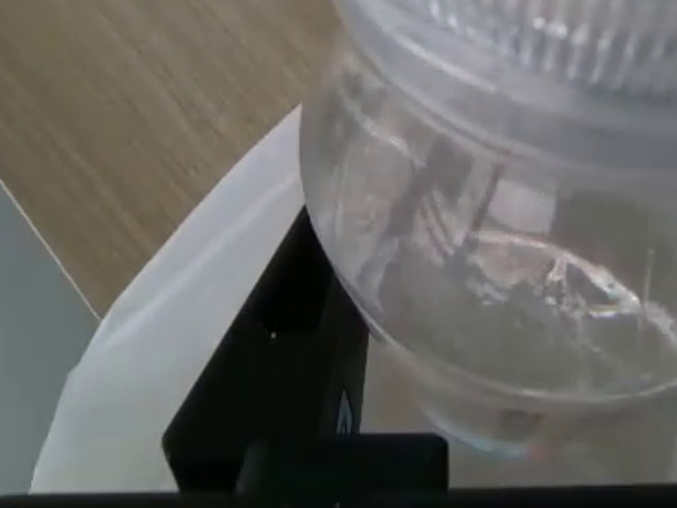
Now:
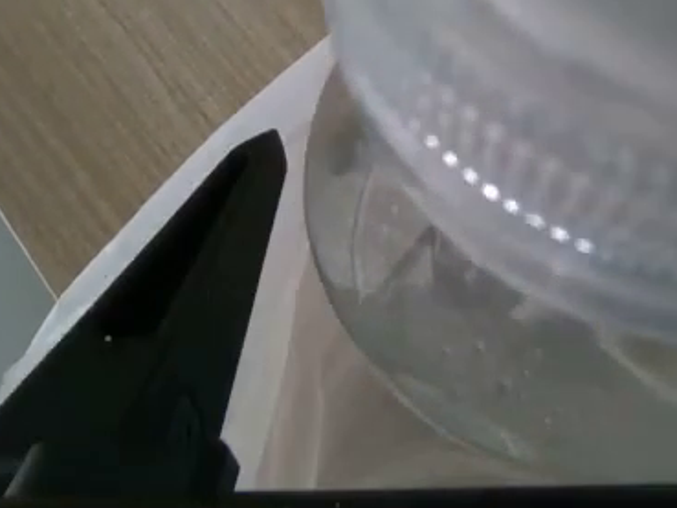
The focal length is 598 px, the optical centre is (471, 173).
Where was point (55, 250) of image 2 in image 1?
[85, 259]
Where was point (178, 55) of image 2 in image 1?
[190, 77]
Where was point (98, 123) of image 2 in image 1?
[118, 141]
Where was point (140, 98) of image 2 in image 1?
[156, 117]
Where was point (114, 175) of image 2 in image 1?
[135, 189]
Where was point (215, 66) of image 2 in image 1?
[225, 87]
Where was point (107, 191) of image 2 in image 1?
[128, 203]
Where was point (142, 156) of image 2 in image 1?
[160, 171]
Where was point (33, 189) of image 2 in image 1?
[61, 204]
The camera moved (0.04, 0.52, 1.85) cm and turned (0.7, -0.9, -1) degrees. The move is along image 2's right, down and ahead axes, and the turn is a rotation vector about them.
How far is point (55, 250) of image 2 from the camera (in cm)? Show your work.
In image 1: (85, 259)
Lens distortion: small
Without the rotation = (85, 259) rotated by (-0.7, 0.9, 1) degrees = (96, 259)
Parallax in x = 96 - 55 = 41 px
Pixels from centre = 96 - 471 = -375 px
Depth = (focal length * move right - pixels from centre * move ahead) / parallax = (598 * 0.04 - (-375) * 1.85) / 41 = (23.92 - (-693.75)) / 41 = 717.67 / 41 = 17.5 cm
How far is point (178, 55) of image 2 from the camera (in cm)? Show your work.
In image 1: (190, 77)
Lens distortion: small
Without the rotation = (190, 77) rotated by (-0.7, 0.9, 1) degrees = (204, 80)
Parallax in x = 204 - 178 = 26 px
Pixels from centre = 204 - 471 = -267 px
Depth = (focal length * move right - pixels from centre * move ahead) / parallax = (598 * 0.04 - (-267) * 1.85) / 26 = (23.92 - (-493.95)) / 26 = 517.87 / 26 = 19.9 cm
